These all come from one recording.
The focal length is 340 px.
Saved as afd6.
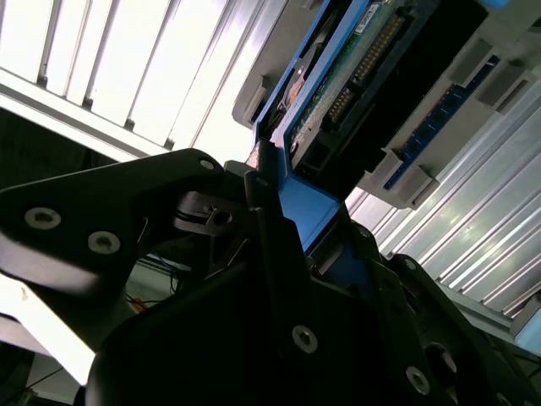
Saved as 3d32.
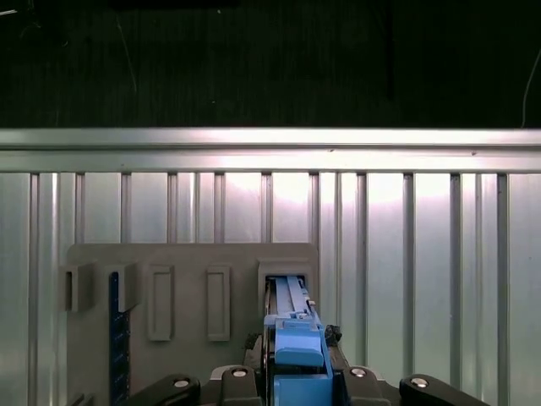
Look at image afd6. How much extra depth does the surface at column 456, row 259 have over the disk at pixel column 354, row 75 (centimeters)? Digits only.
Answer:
28.4
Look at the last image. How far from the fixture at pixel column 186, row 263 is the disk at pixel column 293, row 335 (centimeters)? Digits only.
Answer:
15.9
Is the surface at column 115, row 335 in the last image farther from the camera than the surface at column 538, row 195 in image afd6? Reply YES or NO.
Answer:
NO
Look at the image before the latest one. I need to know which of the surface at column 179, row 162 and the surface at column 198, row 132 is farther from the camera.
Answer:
surface at column 198, row 132
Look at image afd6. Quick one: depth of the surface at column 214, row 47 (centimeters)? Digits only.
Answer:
27.8
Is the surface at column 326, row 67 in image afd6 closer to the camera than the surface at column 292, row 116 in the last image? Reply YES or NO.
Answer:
YES
